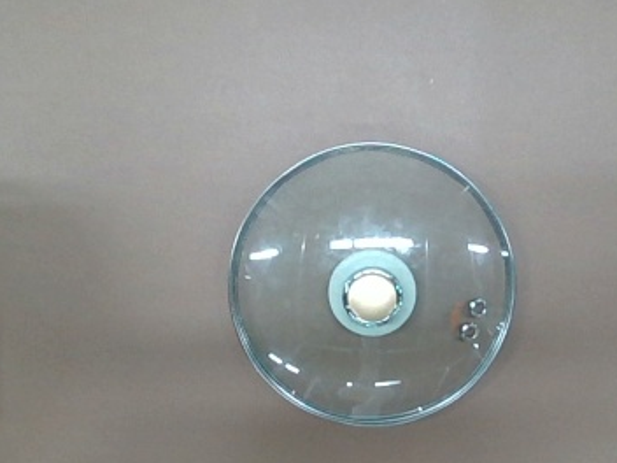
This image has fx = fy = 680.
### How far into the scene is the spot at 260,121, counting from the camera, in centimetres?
Roughly 57 centimetres

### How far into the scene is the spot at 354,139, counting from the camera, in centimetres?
Roughly 56 centimetres

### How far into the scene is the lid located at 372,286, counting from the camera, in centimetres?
Roughly 51 centimetres

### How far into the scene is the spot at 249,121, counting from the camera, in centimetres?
Roughly 57 centimetres

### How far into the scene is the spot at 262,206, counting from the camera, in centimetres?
Roughly 57 centimetres

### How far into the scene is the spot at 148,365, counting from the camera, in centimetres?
Roughly 59 centimetres

